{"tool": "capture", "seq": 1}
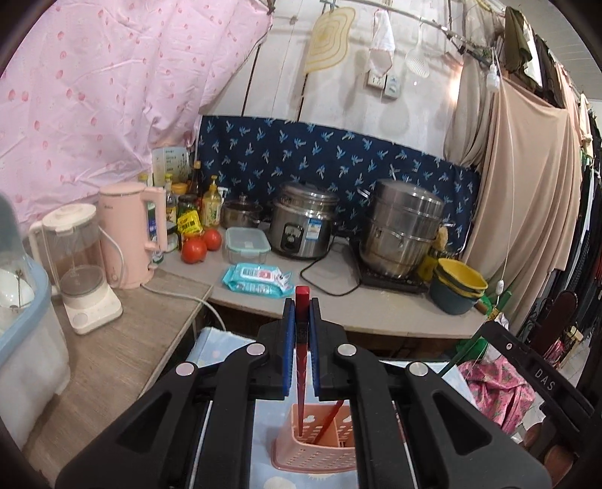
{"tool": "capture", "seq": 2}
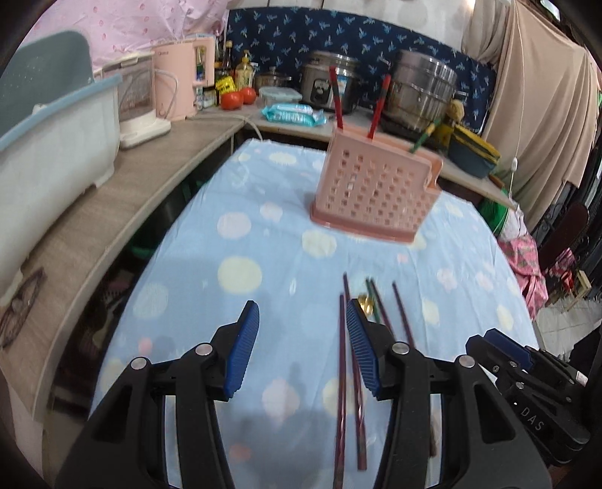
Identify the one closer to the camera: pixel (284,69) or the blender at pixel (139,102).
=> The blender at pixel (139,102)
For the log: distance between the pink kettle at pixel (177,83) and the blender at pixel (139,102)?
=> Roughly 10.3cm
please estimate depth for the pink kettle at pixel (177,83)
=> Roughly 39.4cm
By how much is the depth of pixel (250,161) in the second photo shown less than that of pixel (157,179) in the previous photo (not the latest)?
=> 35.4cm
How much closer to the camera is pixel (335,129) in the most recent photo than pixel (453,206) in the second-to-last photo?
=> 69.3cm
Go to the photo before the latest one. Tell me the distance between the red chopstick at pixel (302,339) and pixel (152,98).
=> Roughly 91.4cm
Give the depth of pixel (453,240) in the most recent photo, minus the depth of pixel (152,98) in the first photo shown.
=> -17.9cm
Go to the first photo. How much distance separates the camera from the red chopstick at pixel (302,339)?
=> Roughly 11.8cm
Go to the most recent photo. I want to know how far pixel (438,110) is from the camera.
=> Roughly 67.4cm
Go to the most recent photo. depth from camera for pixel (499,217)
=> Roughly 75.4cm
